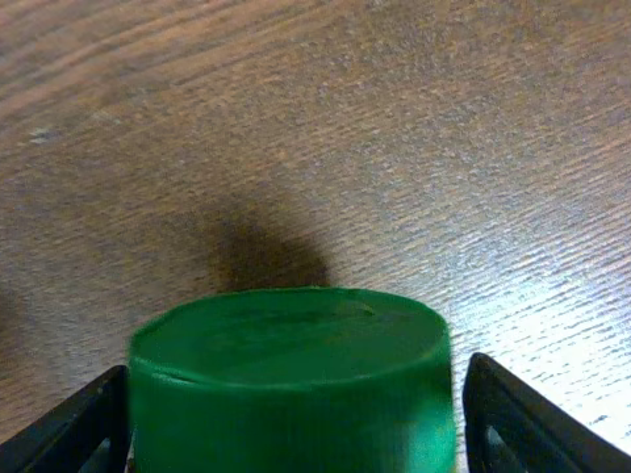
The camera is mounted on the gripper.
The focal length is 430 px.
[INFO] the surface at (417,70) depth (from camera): 12.7 cm
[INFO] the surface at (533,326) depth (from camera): 13.9 cm
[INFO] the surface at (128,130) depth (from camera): 11.6 cm
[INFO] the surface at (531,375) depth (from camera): 14.1 cm
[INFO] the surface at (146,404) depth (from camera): 7.8 cm
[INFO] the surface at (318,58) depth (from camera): 12.3 cm
